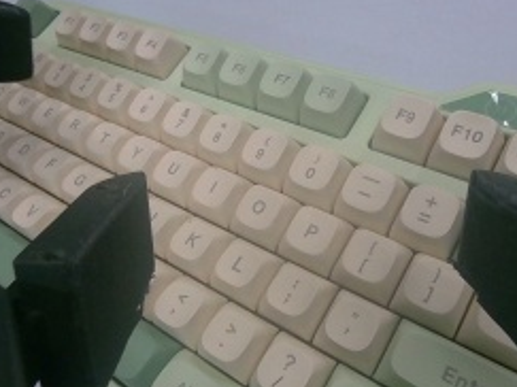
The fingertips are 0.054 m off the tabletop.
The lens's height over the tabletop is 0.151 m.
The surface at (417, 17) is 0.000 m above the tabletop.
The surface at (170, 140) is 0.031 m above the tabletop.
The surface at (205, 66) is 0.038 m above the tabletop.
